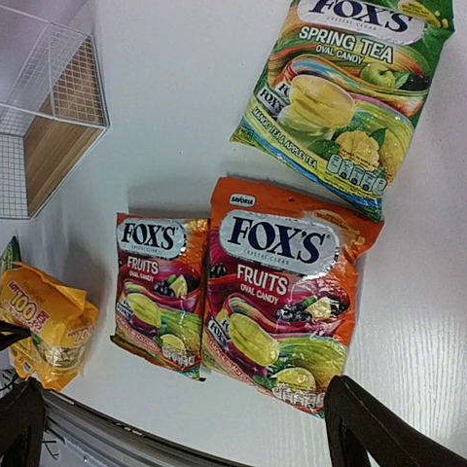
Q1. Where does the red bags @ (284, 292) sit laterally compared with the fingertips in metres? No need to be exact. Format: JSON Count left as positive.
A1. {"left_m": -0.06}

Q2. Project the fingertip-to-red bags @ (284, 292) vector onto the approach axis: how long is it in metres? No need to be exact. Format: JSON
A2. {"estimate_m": 0.10}

